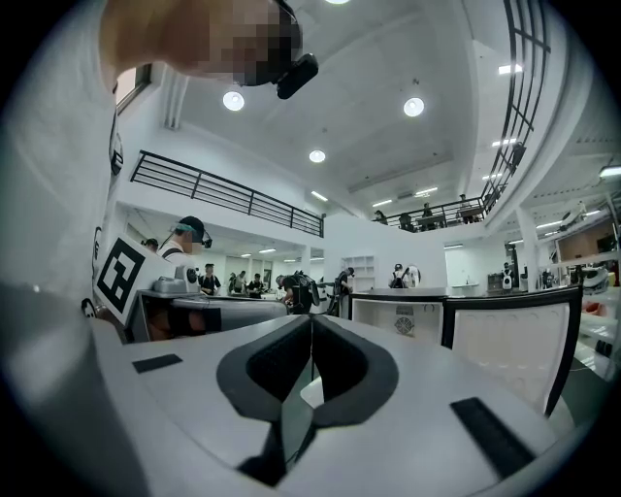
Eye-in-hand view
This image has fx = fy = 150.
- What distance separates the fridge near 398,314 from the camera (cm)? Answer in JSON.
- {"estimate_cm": 65.5}
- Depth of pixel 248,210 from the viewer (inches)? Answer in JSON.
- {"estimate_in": 153.9}
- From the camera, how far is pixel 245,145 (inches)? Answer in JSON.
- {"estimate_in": 147.1}
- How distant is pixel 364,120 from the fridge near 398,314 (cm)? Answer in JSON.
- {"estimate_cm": 466.1}
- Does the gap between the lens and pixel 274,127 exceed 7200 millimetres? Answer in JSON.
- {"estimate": false}
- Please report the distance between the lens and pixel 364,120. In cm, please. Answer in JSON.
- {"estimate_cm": 320.1}
